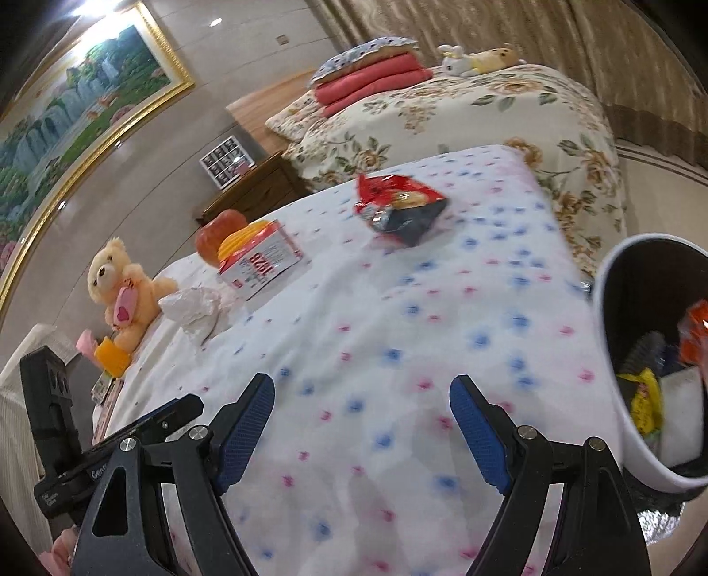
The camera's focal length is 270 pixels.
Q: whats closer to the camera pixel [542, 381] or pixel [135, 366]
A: pixel [542, 381]
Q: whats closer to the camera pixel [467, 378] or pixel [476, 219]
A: pixel [467, 378]
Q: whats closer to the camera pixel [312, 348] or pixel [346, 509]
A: pixel [346, 509]
